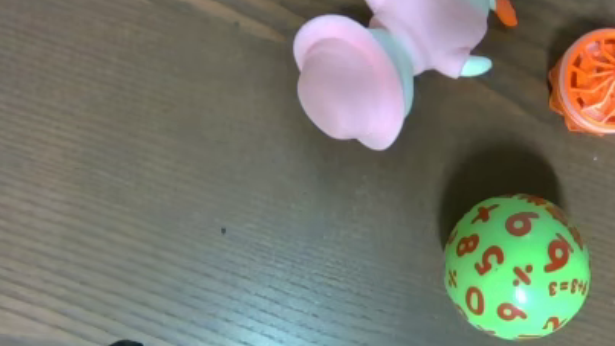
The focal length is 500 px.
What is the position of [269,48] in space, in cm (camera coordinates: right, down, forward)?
(-1.9, -6.6, 26.9)

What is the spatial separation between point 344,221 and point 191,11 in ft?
0.45

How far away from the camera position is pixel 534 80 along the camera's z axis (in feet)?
0.84

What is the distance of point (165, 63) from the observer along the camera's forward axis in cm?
27.4

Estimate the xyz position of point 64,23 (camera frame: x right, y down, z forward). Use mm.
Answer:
(-125, -78, 279)

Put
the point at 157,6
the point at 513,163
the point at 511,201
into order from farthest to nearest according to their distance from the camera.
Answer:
the point at 157,6 > the point at 513,163 > the point at 511,201

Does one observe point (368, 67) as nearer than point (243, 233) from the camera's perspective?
Yes

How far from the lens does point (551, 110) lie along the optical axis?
0.25 metres

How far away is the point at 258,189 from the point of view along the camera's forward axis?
0.27 metres

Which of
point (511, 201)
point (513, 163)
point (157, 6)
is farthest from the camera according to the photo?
point (157, 6)

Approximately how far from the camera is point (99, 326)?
0.27 m

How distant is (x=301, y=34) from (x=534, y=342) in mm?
199

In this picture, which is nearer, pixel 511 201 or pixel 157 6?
pixel 511 201

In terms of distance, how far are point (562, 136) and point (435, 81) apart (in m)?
0.07

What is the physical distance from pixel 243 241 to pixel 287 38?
0.359 feet

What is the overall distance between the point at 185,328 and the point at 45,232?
88 mm

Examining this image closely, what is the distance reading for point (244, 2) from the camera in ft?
0.89

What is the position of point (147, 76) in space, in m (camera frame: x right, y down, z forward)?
(-0.082, -0.050, 0.274)

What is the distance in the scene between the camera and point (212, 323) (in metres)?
0.27

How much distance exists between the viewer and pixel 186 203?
26.9 centimetres

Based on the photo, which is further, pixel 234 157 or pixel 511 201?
pixel 234 157

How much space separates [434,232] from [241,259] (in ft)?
0.34

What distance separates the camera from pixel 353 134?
225mm
